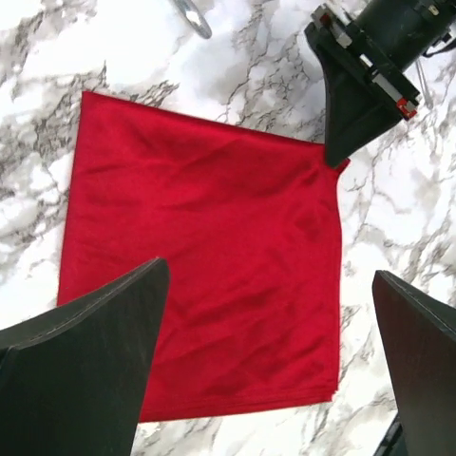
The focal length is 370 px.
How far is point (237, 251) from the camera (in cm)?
31.9
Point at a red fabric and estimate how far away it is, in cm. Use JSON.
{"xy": [234, 203], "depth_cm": 32.3}
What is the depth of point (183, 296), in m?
0.293
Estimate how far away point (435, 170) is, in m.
0.459
